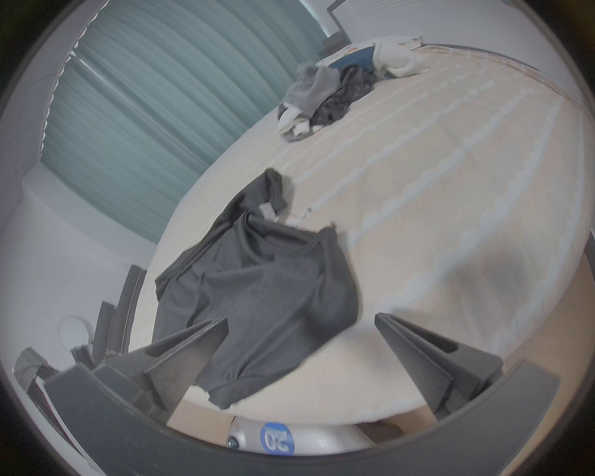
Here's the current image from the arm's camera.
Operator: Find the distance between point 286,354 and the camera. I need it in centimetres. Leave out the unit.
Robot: 13.0
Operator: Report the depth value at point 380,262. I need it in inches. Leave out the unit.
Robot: 5.1
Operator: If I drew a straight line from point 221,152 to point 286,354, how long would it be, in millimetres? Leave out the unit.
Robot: 1790
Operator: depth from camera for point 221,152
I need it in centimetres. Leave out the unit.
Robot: 142.4
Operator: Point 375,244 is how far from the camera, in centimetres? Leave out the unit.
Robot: 14.1
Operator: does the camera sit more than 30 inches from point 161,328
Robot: No.
